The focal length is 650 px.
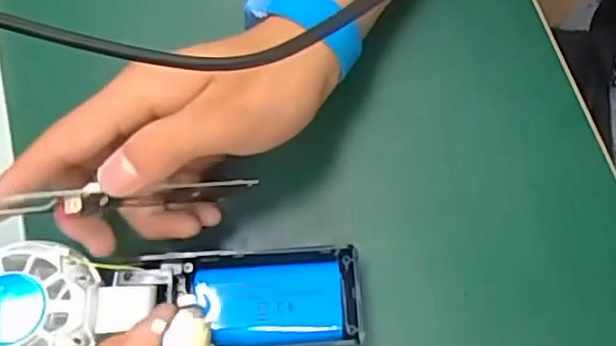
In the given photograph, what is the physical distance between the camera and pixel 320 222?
33.3cm

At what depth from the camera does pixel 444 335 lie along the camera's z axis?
12.56 inches

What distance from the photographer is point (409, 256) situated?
0.329 meters

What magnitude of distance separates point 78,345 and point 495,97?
0.727 ft

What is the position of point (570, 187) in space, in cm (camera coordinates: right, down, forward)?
(13.6, 0.7, 32.5)

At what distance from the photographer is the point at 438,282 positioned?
0.325 meters

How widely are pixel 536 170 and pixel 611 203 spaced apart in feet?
0.138

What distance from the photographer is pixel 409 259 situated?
329 millimetres

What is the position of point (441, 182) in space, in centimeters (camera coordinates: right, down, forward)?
(6.9, 0.5, 32.8)

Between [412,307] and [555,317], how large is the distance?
70mm

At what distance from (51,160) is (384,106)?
0.154 m

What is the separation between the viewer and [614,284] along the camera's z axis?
1.044 feet

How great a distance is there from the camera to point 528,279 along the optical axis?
32.1 centimetres

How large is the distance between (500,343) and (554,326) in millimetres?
28

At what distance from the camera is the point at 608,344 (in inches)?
12.27

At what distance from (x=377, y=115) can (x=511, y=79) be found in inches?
2.76

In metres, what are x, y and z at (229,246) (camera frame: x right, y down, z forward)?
(-0.037, 0.036, 0.333)

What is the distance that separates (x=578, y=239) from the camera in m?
0.323
